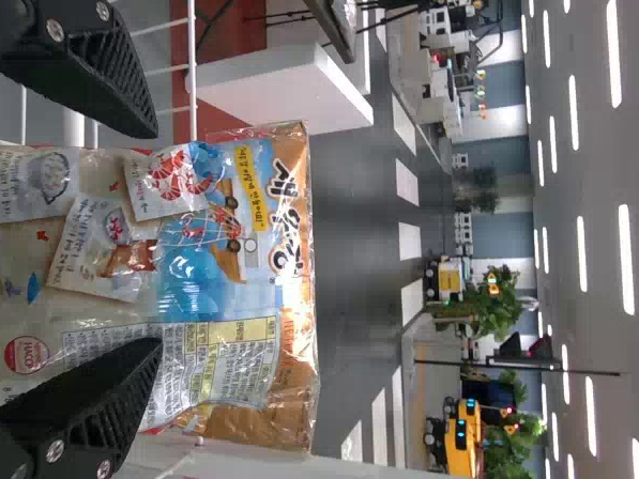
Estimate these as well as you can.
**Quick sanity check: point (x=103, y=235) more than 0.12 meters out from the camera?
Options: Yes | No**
Yes

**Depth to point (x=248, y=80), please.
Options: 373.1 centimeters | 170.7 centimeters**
170.7 centimeters

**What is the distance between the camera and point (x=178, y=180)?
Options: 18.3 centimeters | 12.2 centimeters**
18.3 centimeters

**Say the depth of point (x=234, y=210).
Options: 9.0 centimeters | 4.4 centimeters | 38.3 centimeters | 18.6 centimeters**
18.6 centimeters

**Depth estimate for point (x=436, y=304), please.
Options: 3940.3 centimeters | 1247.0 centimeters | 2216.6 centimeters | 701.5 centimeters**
701.5 centimeters

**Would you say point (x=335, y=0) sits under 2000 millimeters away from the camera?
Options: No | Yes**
Yes

